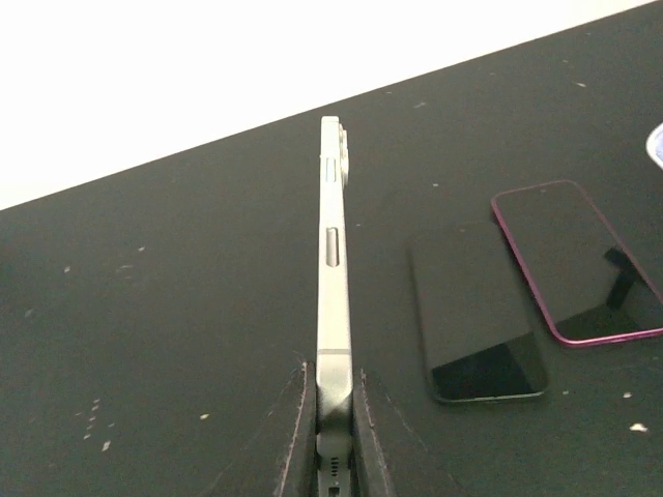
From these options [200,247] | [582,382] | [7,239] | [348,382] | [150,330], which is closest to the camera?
[348,382]

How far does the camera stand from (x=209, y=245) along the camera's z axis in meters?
0.404

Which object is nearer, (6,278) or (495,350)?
(495,350)

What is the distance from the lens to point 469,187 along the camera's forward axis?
377 mm

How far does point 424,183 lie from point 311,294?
16.0cm

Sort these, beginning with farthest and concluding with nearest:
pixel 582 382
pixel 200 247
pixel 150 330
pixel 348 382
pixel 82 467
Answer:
pixel 200 247, pixel 150 330, pixel 82 467, pixel 582 382, pixel 348 382

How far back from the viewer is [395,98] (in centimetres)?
52.3

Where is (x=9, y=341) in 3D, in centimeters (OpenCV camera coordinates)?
(-30.2, 8.4, 37.6)

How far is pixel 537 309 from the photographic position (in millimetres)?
277

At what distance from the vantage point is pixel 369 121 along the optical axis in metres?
0.499

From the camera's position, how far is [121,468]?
0.267 meters

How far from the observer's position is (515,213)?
1.090 ft

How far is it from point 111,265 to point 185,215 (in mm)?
91

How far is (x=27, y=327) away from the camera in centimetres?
38.3

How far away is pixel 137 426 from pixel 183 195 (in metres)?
0.273

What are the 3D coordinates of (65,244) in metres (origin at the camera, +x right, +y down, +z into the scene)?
(-0.308, -0.007, 0.465)

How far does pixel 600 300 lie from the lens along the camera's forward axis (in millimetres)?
266

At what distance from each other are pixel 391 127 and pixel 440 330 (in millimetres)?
282

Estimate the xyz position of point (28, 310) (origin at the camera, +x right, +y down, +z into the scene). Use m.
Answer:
(-0.303, 0.059, 0.400)

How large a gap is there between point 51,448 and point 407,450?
332mm

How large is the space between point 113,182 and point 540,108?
1.750 feet

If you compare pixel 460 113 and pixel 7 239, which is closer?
pixel 460 113

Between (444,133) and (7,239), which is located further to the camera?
(7,239)
